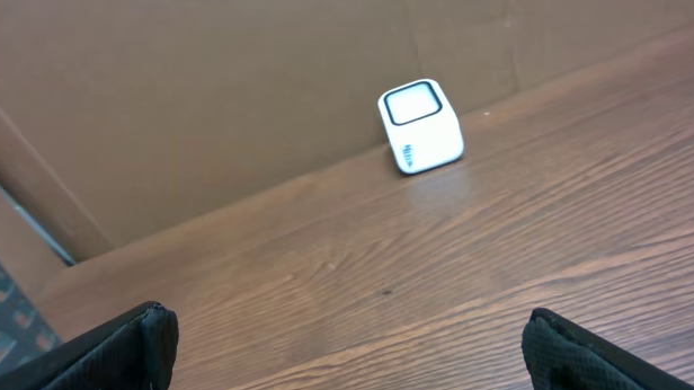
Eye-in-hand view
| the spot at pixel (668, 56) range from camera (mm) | 521 |
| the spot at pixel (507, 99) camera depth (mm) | 595 |
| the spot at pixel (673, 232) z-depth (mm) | 280 |
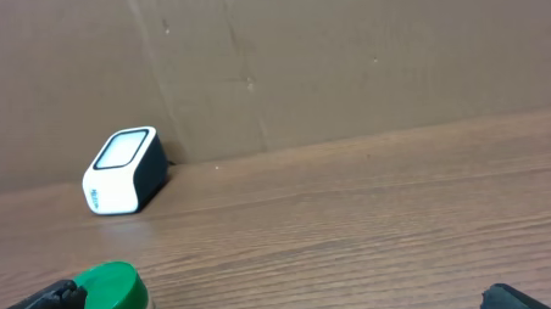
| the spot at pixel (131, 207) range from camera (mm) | 566 |
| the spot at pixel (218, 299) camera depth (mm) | 369 |
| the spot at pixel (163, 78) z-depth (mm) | 641 |
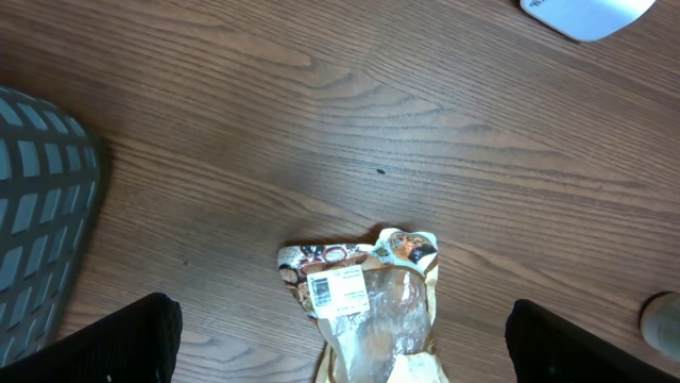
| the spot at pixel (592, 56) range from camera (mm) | 342 |
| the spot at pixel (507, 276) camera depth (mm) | 362 |
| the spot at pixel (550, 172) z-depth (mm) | 352 |
